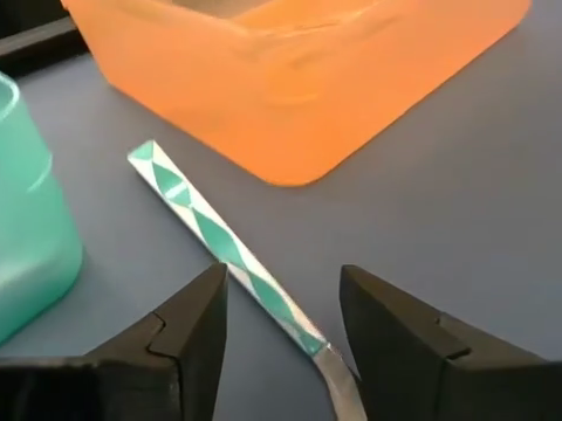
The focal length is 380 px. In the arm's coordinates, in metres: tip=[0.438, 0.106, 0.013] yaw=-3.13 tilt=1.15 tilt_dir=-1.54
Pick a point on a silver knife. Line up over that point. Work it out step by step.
Silver knife: pixel (225, 247)
Spot straight below the gripper: (285, 301)
Offset right in the image ≈ -0.019 m
Offset up in the image ≈ 0.022 m
Image right, in the arm's axes = (cos(yaw), sin(yaw)) = (cos(-3.13), sin(-3.13)) = (-1.000, -0.012)
Image up, in the arm's axes = (-sin(yaw), cos(yaw)) = (0.012, -1.000)
Move = offset right × image right + offset up × image up = -0.019 × (-1.000, -0.012) + 0.022 × (0.012, -1.000) = (0.019, -0.022) m
Goal = tip + move = (0.438, 0.106) + (0.019, -0.022) = (0.457, 0.084) m
Distance to move = √(0.019² + (-0.022)²) = 0.029 m
Already lined up (within 0.02 m)? 0.029 ≥ 0.02, so no
